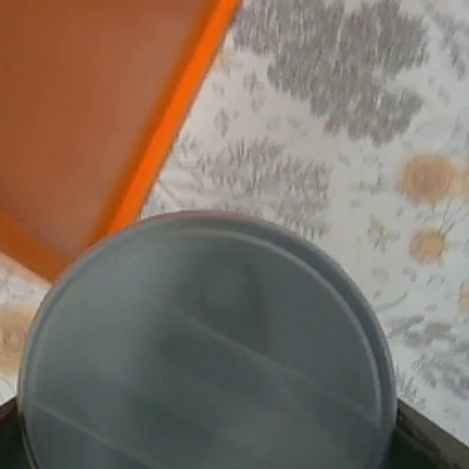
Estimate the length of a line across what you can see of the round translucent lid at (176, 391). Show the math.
True span ≈ 6.6 cm
Edges: (26, 352), (386, 447)
Apparent span = √((386 - 26)² + (447 - 352)²) = 372 px
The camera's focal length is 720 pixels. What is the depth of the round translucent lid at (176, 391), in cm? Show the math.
Distance = focal length · true span / apparent span = 720 · 6.6 / 372 = 12.8 cm
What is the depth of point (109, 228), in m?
0.39
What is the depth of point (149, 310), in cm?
12.9
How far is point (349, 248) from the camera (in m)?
0.40
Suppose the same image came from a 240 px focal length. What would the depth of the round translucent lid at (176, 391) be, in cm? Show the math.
Distance = focal length · true span / apparent span = 240 · 6.6 / 372 = 4.3 cm
